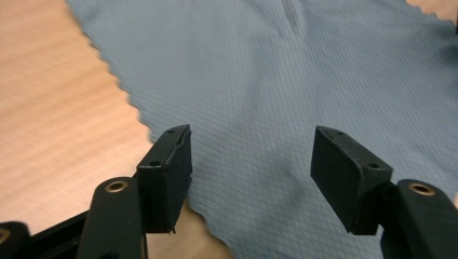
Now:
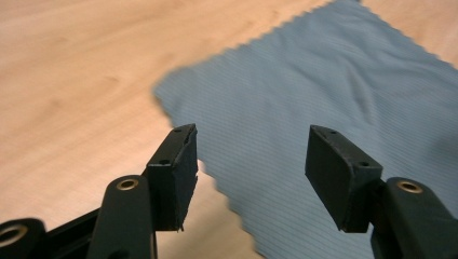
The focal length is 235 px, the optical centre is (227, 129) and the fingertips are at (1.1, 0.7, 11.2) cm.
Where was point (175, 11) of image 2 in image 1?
out of view
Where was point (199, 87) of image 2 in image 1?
[118, 1]
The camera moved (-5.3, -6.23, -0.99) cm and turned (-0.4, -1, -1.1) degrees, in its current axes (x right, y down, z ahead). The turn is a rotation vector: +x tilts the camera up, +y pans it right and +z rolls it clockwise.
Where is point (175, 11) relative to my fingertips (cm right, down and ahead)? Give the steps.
Same point in image 1: out of view, so can't triangulate
Depth ~ 22.5 cm
Right of the camera ~ -5.1 cm
Down from the camera ~ -11.4 cm
Offset = (right, down, depth) - fingertips = (-5.1, -11.4, 22.5) - (1.1, 0.7, 11.2) = (-6.2, -12.1, 11.3) cm
Is that point where the fingertips would close? no
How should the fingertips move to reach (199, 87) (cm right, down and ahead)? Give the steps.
Same point in image 1: (118, 1)
Lens distortion: small
Without the rotation = (118, 1) rotated by (0.4, 1, 1.1) degrees = (125, -2)
Parallax in y = -2 - 87 = -89 px
Pixels from centre = -2 - 129 = -131 px
Depth = (focal length * move down - pixels from centre * move ahead) / parallax = (235 * (-6.23) - (-131) * (-0.99)) / (-89) = (-1464.05 - 129.69) / (-89) = -1593.74 / (-89) = 17.9 cm
Right of the camera = (x - centre x) * depth / focal length = (199 - 227) * 17.9 / 235 = -2.1 cm
Down from the camera = (y - centre y) * depth / focal length = (87 - 129) * 17.9 / 235 = -3.2 cm
Offset = (right, down, depth) - fingertips = (-2.1, -3.2, 17.9) - (1.1, 0.7, 11.2) = (-3.2, -3.9, 6.7) cm
Is that point where the fingertips would close? no
